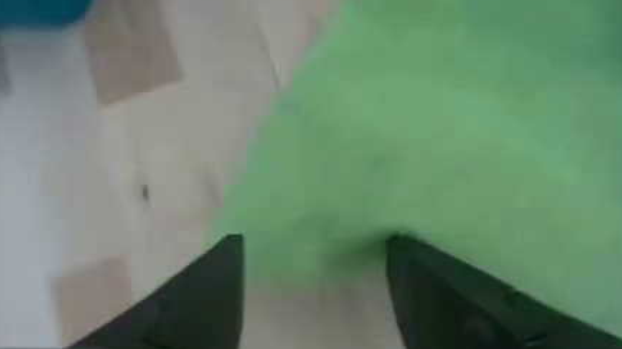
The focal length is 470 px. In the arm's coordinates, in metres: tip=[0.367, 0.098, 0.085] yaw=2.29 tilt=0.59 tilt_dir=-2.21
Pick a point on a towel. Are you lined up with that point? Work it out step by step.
Towel: pixel (487, 95)
Going straight down, the gripper lands at: (325, 257)
Offset right in the picture: about 0.061 m
Offset up in the picture: about 0.059 m
Picture right, in the arm's axes = (cos(yaw), sin(yaw)) = (cos(2.29), sin(2.29)) = (-0.659, 0.752)
Picture up, in the arm's axes = (-sin(yaw), cos(yaw)) = (-0.752, -0.659)
Move = offset right * picture right + offset up * picture up = 0.061 * (-0.659, 0.752) + 0.059 * (-0.752, -0.659) = (-0.085, 0.007) m
Goal = tip + move = (0.367, 0.098) + (-0.085, 0.007) = (0.282, 0.105) m
Distance to move = sqrt((-0.085)^2 + 0.007^2) = 0.085 m
Lined up (within 0.02 m)? 0.085 >= 0.02, so no
